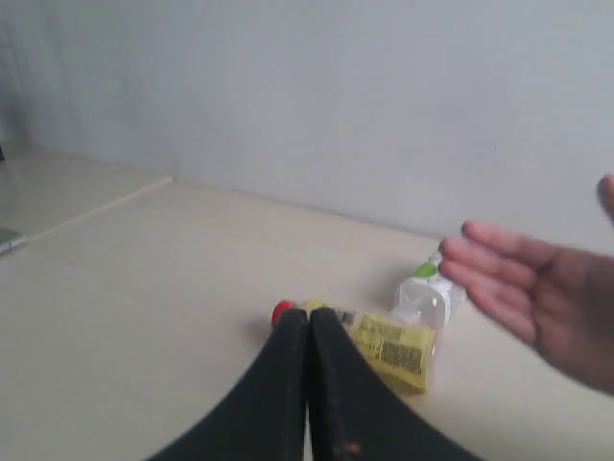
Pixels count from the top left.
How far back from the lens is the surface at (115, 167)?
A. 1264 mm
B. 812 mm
A
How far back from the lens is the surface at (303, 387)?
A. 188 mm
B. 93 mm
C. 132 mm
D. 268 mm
B
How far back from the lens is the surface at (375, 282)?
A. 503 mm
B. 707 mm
B
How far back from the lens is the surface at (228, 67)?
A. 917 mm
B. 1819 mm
A
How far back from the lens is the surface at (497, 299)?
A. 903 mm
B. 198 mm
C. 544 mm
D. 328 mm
D
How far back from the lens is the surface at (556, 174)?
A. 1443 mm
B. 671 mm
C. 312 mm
B
